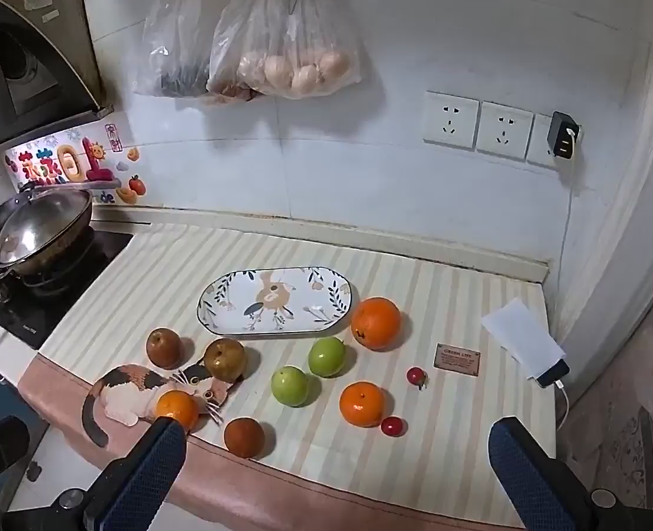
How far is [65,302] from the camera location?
2.354 feet

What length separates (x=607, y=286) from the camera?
468 millimetres

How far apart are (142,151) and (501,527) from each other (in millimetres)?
1027

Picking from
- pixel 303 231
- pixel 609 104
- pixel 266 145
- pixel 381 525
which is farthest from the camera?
pixel 303 231

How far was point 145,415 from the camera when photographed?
49.7 cm

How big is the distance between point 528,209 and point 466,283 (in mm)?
191

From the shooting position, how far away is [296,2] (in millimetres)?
439

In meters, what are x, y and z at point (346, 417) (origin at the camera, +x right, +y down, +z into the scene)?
(0.027, 0.205, 0.467)

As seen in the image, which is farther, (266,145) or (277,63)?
(266,145)

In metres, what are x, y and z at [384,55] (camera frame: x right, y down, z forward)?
(0.089, -0.341, 0.513)

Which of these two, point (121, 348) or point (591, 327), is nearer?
point (591, 327)

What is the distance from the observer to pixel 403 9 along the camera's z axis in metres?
0.451

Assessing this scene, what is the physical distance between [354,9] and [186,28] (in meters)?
0.257

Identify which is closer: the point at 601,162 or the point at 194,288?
the point at 601,162

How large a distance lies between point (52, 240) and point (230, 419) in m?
0.582

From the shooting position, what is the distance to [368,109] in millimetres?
586

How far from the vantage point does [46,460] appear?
110.5cm

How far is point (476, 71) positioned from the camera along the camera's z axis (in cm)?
47.9

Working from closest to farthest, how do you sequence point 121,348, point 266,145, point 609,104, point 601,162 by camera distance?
point 609,104
point 601,162
point 121,348
point 266,145

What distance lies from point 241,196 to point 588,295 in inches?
28.53

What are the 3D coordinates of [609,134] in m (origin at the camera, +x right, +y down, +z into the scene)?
(0.459, -0.238, 0.442)

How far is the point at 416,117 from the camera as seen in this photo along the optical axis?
56.8cm

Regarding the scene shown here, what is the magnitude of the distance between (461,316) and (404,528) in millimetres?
379
